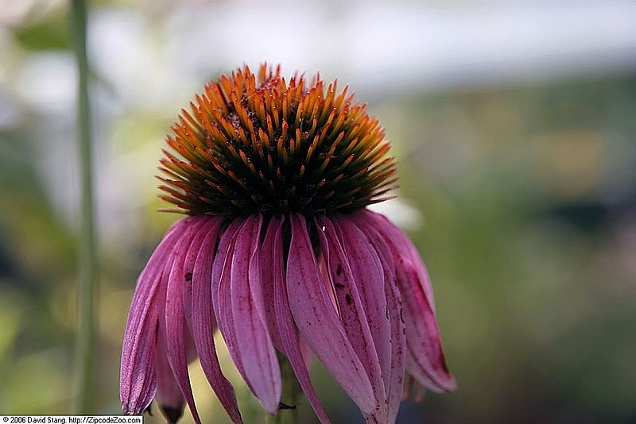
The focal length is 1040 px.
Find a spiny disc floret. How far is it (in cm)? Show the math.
Location: (274, 149)
Opposite edges: (164, 152), (386, 149)
Apparent span = sqrt((386 - 164)**2 + (152 - 149)**2) = 222 px
Real span ~ 3.6 cm
Distance = focal length * real span / apparent span = 1040 * 3.6 / 222 = 16.9 cm
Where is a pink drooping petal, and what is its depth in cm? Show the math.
Location: (322, 319)
Opposite edges: (292, 214), (363, 413)
Apparent span = sqrt((363 - 292)**2 + (413 - 214)**2) = 211 px
Real span ~ 3.0 cm
Distance = focal length * real span / apparent span = 1040 * 3.0 / 211 = 14.8 cm
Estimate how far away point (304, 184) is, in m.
0.164
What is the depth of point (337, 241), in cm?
15.5
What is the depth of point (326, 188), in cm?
16.4
